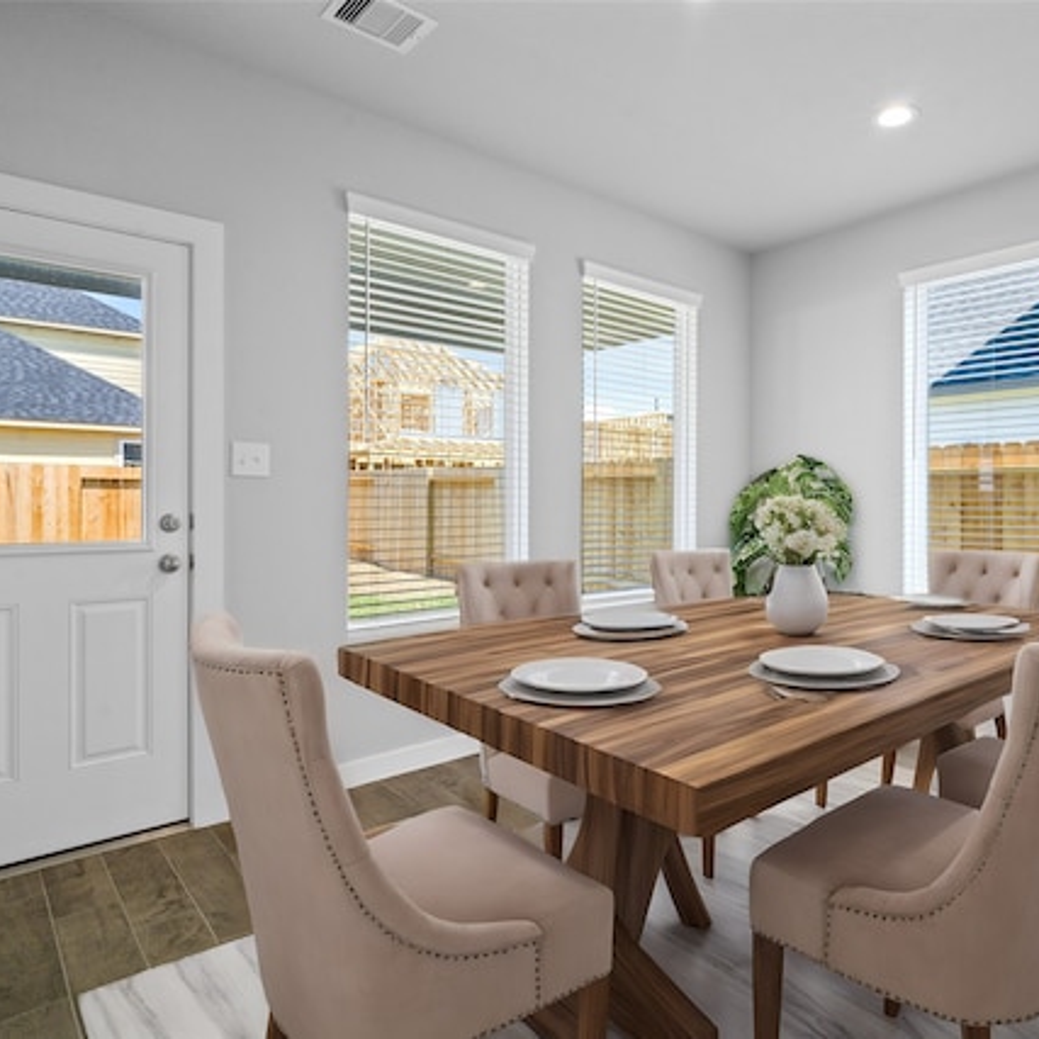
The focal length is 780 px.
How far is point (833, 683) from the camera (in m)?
1.498
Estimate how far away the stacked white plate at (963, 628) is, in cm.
202.0
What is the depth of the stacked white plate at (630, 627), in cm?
202.9
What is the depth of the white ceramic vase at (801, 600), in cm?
201.6
